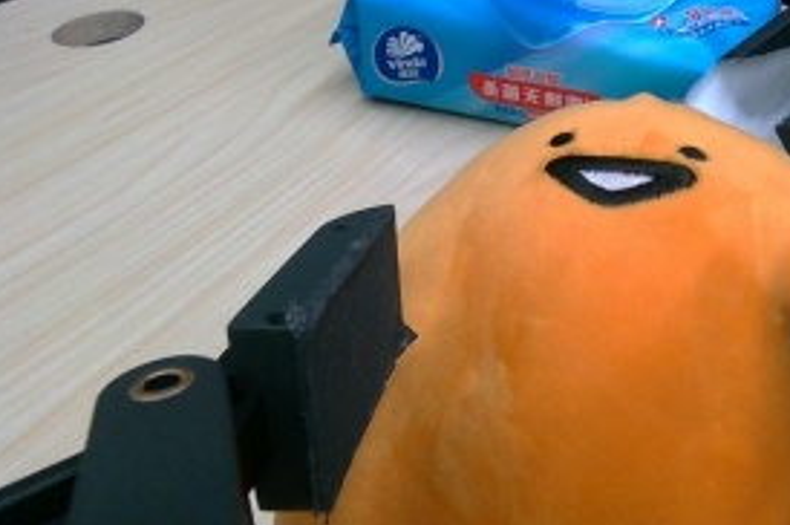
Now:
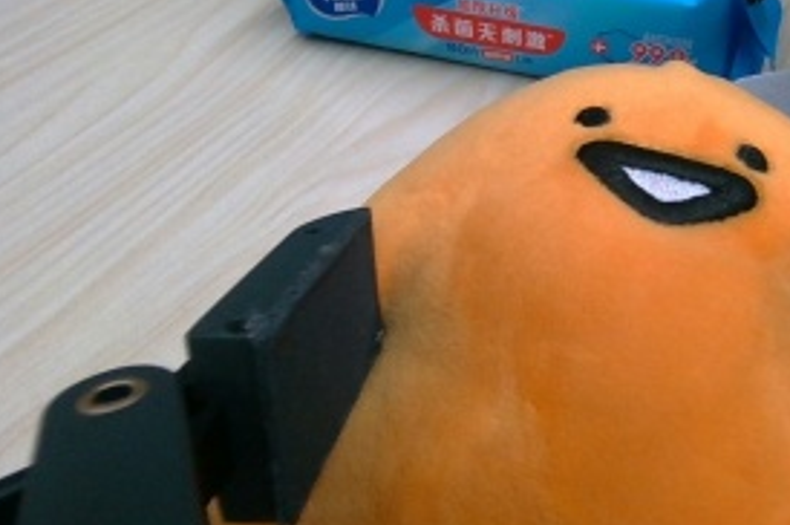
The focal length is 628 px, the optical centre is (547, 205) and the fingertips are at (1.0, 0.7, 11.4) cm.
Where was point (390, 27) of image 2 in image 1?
[447, 91]
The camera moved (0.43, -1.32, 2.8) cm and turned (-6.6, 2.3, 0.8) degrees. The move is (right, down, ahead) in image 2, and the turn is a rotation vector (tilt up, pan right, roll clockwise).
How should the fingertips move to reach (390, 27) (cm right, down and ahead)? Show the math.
Same point in image 1: (447, 91)
Lens distortion: small
Without the rotation = (447, 91) rotated by (6.6, -2.3, -0.8) degrees = (416, 15)
Disparity in x = 416 − 390 = 26 px
Pixels from centre = 416 − 547 = -131 px
Depth = (focal length × move right − pixels from centre × move ahead) ÷ disparity = (628 × 0.43 − (-131) × 2.8) ÷ 26 = (270.04 − (-366.8)) ÷ 26 = 636.84 ÷ 26 = 24.5 cm
Right of the camera = (x − centre x) × depth ÷ focal length = (390 − 547) × 24.5 ÷ 628 = -6.1 cm
Down from the camera = (y − centre y) × depth ÷ focal length = (27 − 205) × 24.5 ÷ 628 = -6.9 cm
From the fingertips = (right, down, depth) − fingertips = (-6.1, -6.9, 24.5) − (1.0, 0.7, 11.4) = (-7.1, -7.6, 13.1) cm
If I closed now, would that point be between the fingertips? no
